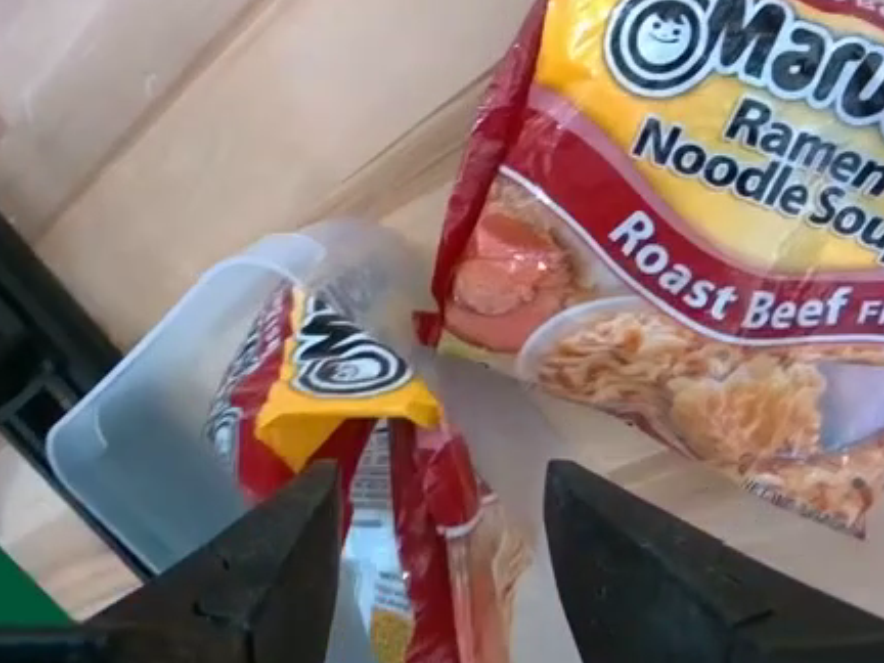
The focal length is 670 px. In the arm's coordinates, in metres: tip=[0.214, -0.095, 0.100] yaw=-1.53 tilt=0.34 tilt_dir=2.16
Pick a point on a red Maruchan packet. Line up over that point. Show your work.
Red Maruchan packet: pixel (377, 459)
Spot straight below the gripper: (458, 450)
Gap right in the picture: about -0.015 m
Gap up in the picture: about -0.005 m
Picture right, in the arm's axes = (cos(yaw), sin(yaw)) = (cos(-1.53), sin(-1.53)) = (0.041, -0.999)
Picture up, in the arm's axes = (-sin(yaw), cos(yaw)) = (0.999, 0.041)
Move = gap right * picture right + gap up * picture up = -0.015 * (0.041, -0.999) + (-0.005) * (0.999, 0.041) = (-0.006, 0.015) m
Goal = tip + move = (0.214, -0.095) + (-0.006, 0.015) = (0.208, -0.080) m
Distance to move = sqrt((-0.006)^2 + 0.015^2) = 0.016 m
Lined up before the move (within 0.02 m)? 0.016 < 0.02, so yes
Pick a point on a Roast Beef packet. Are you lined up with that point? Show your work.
Roast Beef packet: pixel (747, 242)
Spot straight below the gripper: (458, 450)
Gap right in the picture: about 0.053 m
Gap up in the picture: about 0.020 m
Picture right, in the arm's axes = (cos(yaw), sin(yaw)) = (cos(-1.53), sin(-1.53)) = (0.041, -0.999)
Picture up, in the arm's axes = (-sin(yaw), cos(yaw)) = (0.999, 0.041)
Move = gap right * picture right + gap up * picture up = 0.053 * (0.041, -0.999) + 0.020 * (0.999, 0.041) = (0.022, -0.052) m
Goal = tip + move = (0.214, -0.095) + (0.022, -0.052) = (0.236, -0.147) m
Distance to move = sqrt(0.022^2 + (-0.052)^2) = 0.056 m
Lined up (within 0.02 m)? 0.056 >= 0.02, so no
